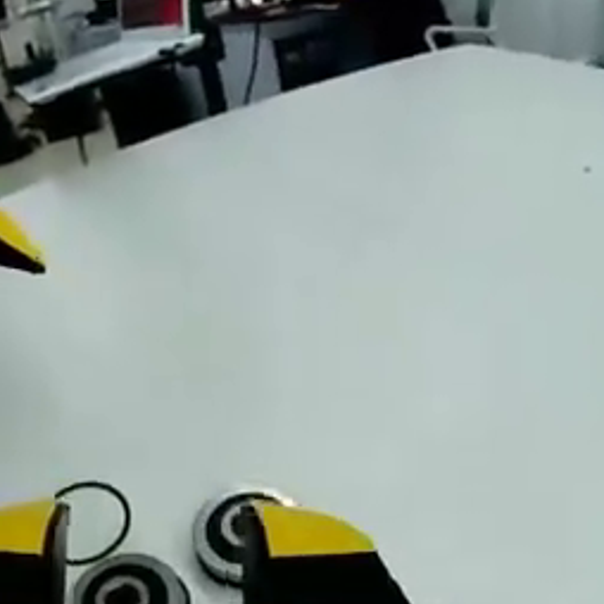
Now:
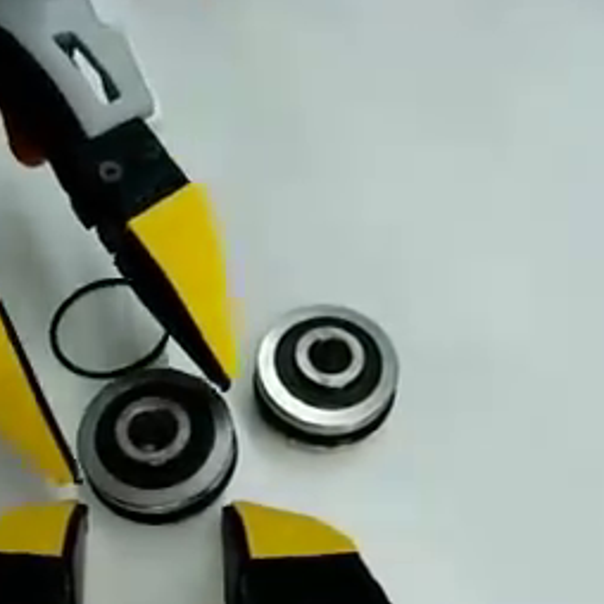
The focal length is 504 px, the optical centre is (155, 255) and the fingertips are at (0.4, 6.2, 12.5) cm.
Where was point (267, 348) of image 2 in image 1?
[200, 526]
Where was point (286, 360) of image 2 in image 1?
[216, 533]
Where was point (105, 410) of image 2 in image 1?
[86, 589]
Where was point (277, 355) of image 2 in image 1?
[208, 532]
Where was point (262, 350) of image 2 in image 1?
[197, 528]
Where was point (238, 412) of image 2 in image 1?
[188, 573]
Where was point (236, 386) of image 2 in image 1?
[183, 552]
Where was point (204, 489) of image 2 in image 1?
out of view
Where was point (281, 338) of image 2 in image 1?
[212, 516]
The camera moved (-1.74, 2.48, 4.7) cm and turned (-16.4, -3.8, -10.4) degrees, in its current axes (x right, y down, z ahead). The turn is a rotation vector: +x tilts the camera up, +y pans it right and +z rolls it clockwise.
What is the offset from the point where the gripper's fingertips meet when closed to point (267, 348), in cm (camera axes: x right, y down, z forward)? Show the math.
In image 1: (200, 526)
Lens distortion: noticeable, but triangulation still works here
Without the rotation = (200, 526) rotated by (16.4, 3.8, 10.4) degrees = (195, 368)
Parallax in x = 195 − 267 = -72 px
Pixels from centre = 195 − 155 = 40 px
Depth = (focal length × move right − pixels from centre × move ahead) ÷ parallax = (504 × (-1.74) − 40 × 4.7) ÷ (-72) = (-876.96 − 188) ÷ (-72) = -1064.96 ÷ (-72) = 14.8 cm
Right of the camera ≈ 3.4 cm
Down from the camera ≈ 2.8 cm
From the fingertips = (right, down, depth) − fingertips = (3.4, 2.8, 14.8) − (0.4, 6.2, 12.5) = (3.0, -3.4, 2.3) cm
If I closed now, would that point be between the fingertips? no
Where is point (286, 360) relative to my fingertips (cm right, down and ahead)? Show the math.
In image 1: (216, 533)
Lens distortion: noticeable, but triangulation still works here
Without the rotation = (216, 533) rotated by (16.4, 3.8, 10.4) degrees = (208, 377)
Parallax in x = 208 − 286 = -78 px
Pixels from centre = 208 − 155 = 53 px
Depth = (focal length × move right − pixels from centre × move ahead) ÷ parallax = (504 × (-1.74) − 53 × 4.7) ÷ (-78) = (-876.96 − 249.1) ÷ (-78) = -1126.06 ÷ (-78) = 14.4 cm
Right of the camera ≈ 3.9 cm
Down from the camera ≈ 3.1 cm
From the fingertips = (right, down, depth) − fingertips = (3.9, 3.1, 14.4) − (0.4, 6.2, 12.5) = (3.5, -3.1, 1.9) cm
If I closed now, would that point be between the fingertips? no
